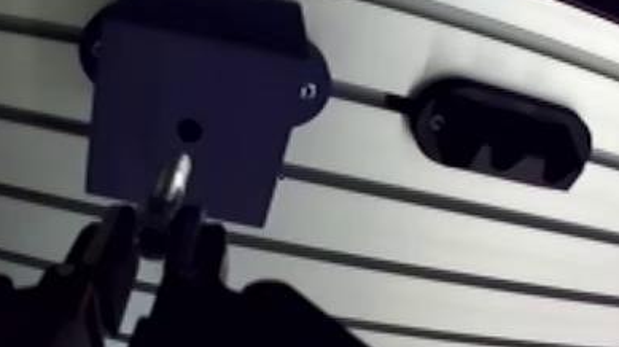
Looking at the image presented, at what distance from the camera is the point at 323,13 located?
0.898 ft

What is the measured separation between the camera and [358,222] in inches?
13.21

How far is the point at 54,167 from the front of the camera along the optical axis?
308 millimetres

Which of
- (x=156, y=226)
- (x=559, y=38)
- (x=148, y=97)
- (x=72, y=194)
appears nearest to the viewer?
(x=156, y=226)

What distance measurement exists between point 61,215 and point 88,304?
22.0 centimetres

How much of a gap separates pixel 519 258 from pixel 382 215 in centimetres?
9.6

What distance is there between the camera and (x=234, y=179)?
234 millimetres

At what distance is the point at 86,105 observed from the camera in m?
0.291

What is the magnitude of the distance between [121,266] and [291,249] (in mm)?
202

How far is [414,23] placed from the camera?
278mm

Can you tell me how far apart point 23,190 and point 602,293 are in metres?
0.377

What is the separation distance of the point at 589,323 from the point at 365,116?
23.9 cm

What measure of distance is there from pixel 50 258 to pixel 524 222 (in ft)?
0.931

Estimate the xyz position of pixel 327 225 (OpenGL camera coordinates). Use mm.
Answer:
(10, -28, -335)

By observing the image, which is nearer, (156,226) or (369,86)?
(156,226)

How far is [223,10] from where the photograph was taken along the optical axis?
235 millimetres

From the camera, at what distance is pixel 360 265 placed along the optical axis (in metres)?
0.355

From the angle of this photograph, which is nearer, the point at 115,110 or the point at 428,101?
the point at 115,110

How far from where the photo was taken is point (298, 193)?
0.324 m

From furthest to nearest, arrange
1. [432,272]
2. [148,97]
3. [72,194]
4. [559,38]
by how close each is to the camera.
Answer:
1. [432,272]
2. [72,194]
3. [559,38]
4. [148,97]

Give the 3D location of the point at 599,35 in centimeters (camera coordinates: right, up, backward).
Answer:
(15.0, 7.0, -28.3)

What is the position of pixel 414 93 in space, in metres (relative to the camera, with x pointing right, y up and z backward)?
(0.052, 0.039, -0.297)

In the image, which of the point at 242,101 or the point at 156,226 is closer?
the point at 156,226
